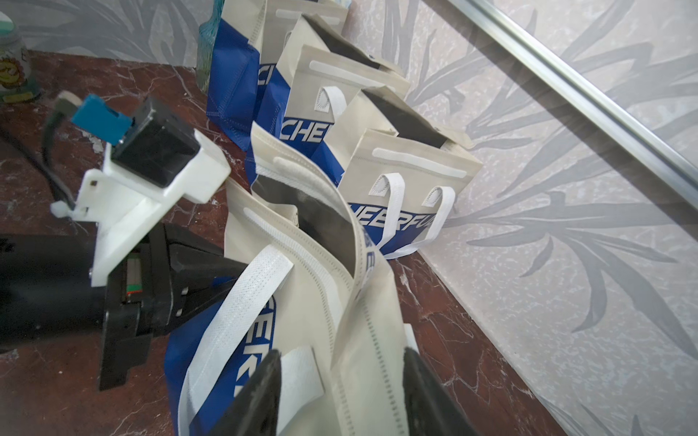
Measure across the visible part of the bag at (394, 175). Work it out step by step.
Actual span: about 17.8 cm
Edge pixels: (329, 131), (449, 212)
Apparent span = sqrt((449 - 329)^2 + (212 - 131)^2) = 145 px
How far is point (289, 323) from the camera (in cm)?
16.5
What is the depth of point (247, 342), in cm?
18.1
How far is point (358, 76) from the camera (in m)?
0.344
